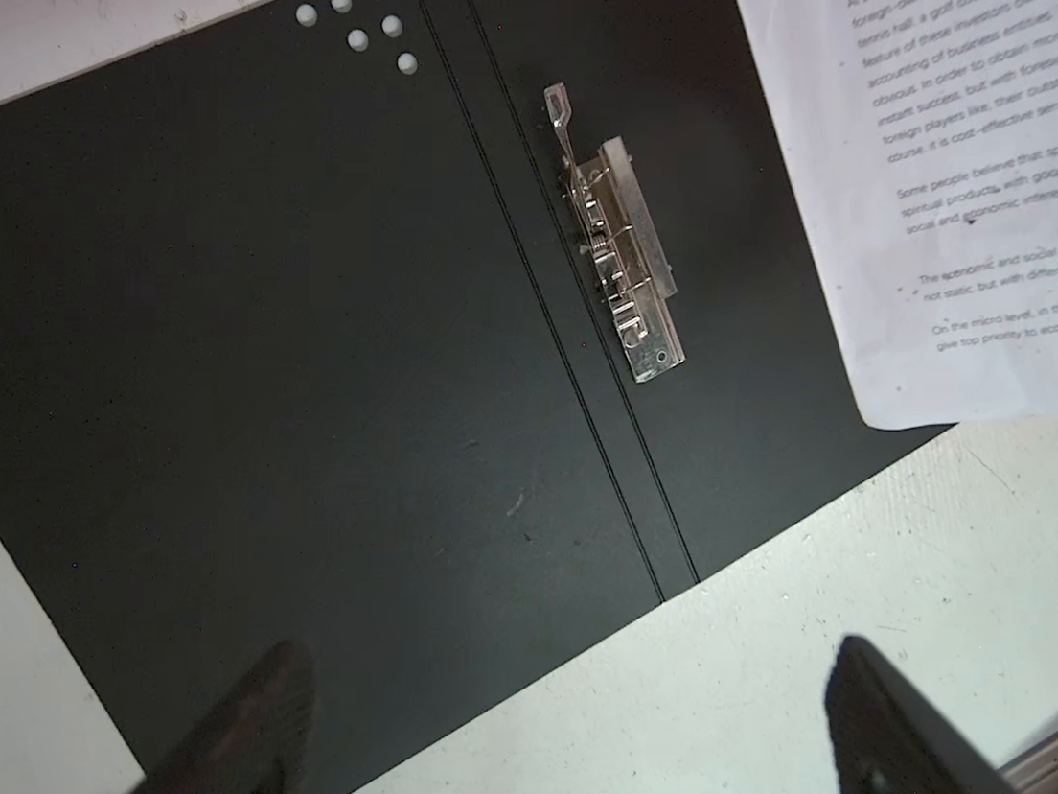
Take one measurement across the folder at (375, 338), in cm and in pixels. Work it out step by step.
Physical size: about 30.7 cm
Opposite edges: (234, 16), (527, 685)
Size in the image = sqrt((527 - 234)^2 + (685 - 16)^2) = 730 px
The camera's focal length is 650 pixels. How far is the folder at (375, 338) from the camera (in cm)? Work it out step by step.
Distance from the camera = focal length * physical size / size in the image = 650 * 30.7 / 730 = 27.3 cm
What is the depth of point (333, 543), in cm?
28.5
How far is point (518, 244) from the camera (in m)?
0.293
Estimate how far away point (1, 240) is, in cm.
24.5
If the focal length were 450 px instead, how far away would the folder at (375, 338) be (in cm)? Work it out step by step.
Distance from the camera = focal length * physical size / size in the image = 450 * 30.7 / 730 = 18.9 cm
